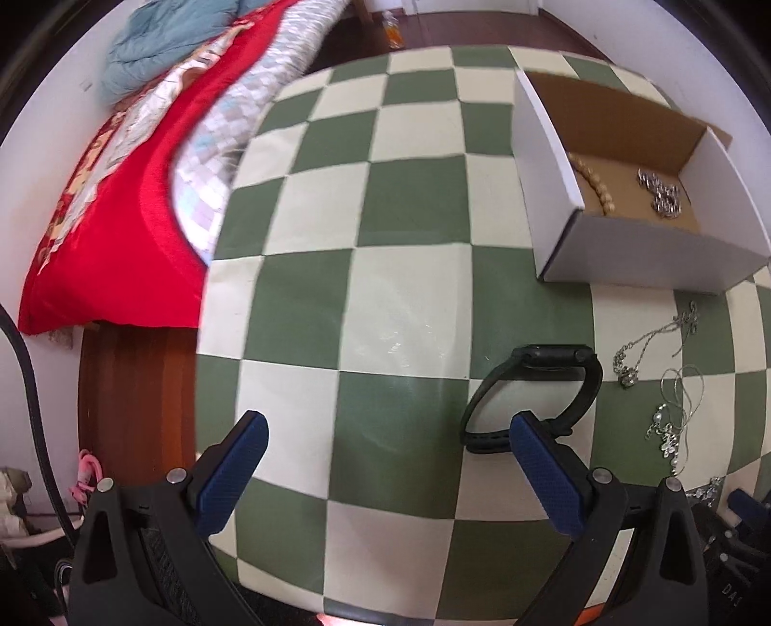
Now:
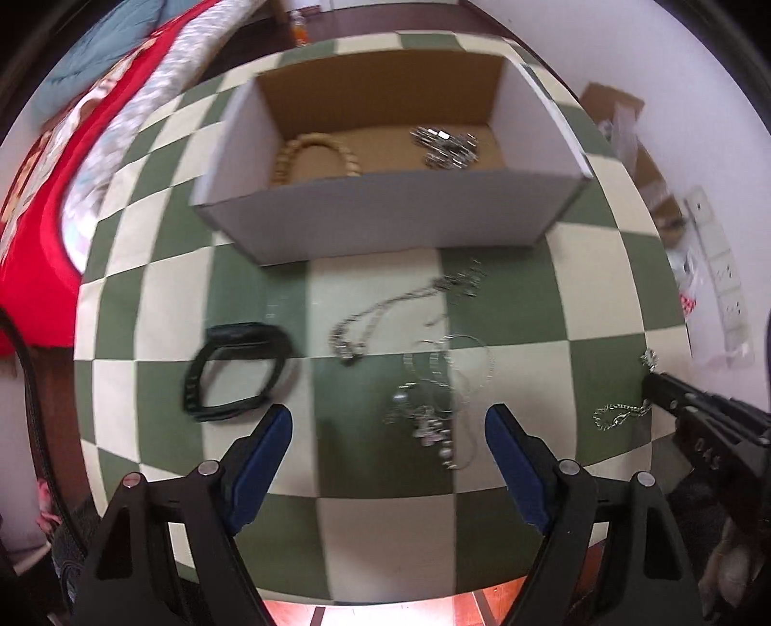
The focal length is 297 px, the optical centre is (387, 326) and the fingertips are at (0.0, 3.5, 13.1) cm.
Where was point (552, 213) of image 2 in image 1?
[744, 277]
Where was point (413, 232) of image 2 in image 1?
[667, 275]
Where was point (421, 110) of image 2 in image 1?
[635, 152]
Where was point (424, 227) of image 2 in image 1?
[675, 273]
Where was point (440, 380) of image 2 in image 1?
[678, 403]
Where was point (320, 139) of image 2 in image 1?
[573, 159]
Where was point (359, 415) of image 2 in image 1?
[629, 433]
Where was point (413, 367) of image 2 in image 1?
[664, 391]
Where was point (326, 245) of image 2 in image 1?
[610, 273]
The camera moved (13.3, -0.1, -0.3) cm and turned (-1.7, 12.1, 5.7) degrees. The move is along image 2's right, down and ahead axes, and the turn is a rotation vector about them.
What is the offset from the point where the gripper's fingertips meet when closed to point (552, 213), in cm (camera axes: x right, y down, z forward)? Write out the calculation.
In image 1: (744, 277)
Lens distortion: too large to triangulate
Depth by eye ~ 13.0 cm
Right of the camera ~ 8.7 cm
Down from the camera ~ -6.0 cm
From the fingertips = (right, down, depth) - fingertips = (8.7, -6.0, 13.0) - (0.0, 3.5, 13.1) = (8.7, -9.5, -0.1) cm
Would closing now pinch that exact spot? no
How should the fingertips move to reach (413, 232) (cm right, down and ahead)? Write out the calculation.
In image 1: (667, 275)
Lens distortion: too large to triangulate
Depth by eye ~ 15.1 cm
Right of the camera ~ 1.3 cm
Down from the camera ~ -5.0 cm
From the fingertips = (right, down, depth) - fingertips = (1.3, -5.0, 15.1) - (0.0, 3.5, 13.1) = (1.3, -8.5, 2.0) cm
Would closing now pinch that exact spot? no
